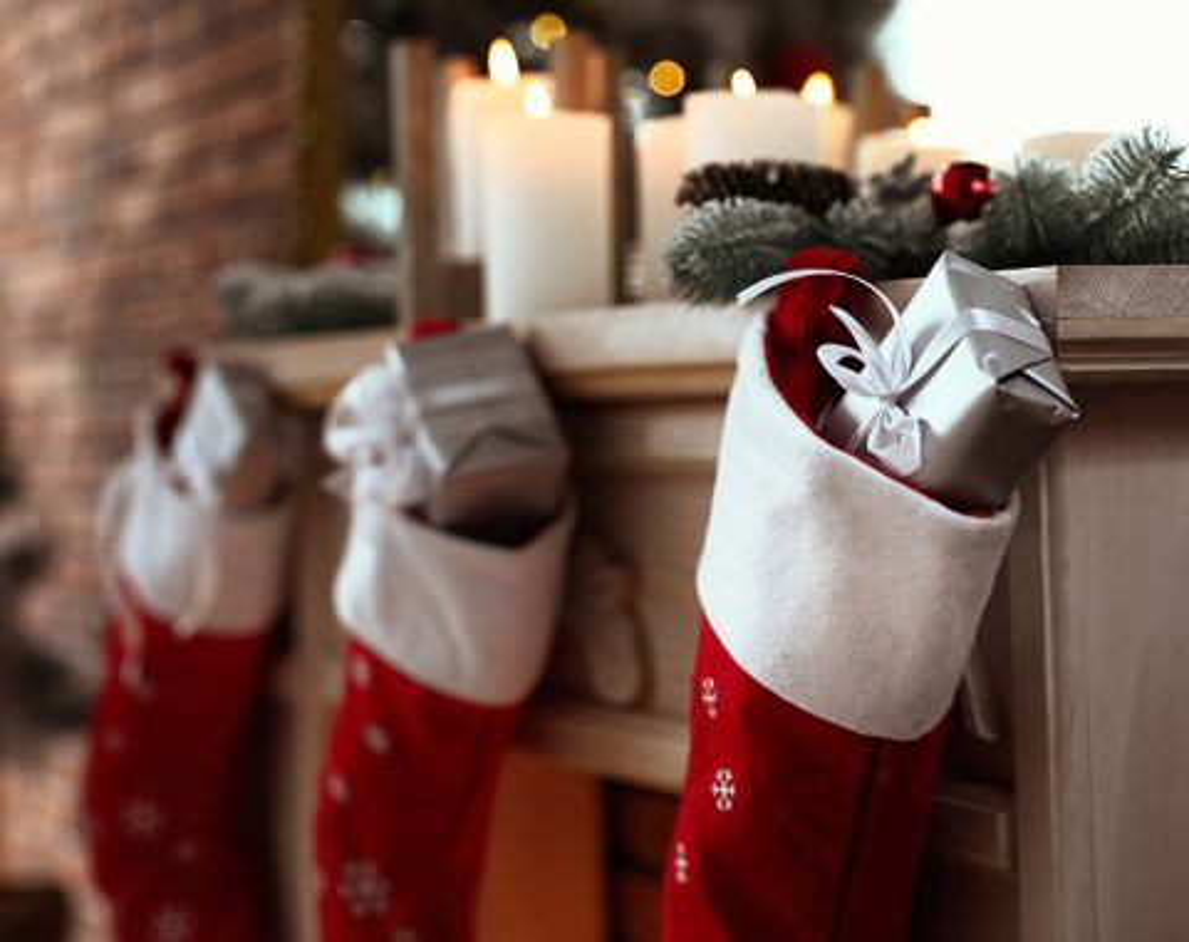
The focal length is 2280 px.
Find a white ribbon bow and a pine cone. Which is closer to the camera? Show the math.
White ribbon bow: pixel (895, 365), depth ≈ 110.3 cm
Pine cone: pixel (766, 184), depth ≈ 126.5 cm
Comparison: 110.3 < 126.5
Closer to the camera: white ribbon bow
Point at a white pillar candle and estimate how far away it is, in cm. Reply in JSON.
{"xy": [546, 211], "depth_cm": 144.3}
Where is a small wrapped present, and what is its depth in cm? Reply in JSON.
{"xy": [952, 387], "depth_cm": 106.4}
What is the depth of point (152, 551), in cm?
173.3
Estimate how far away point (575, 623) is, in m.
1.457
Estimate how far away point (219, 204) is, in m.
2.066
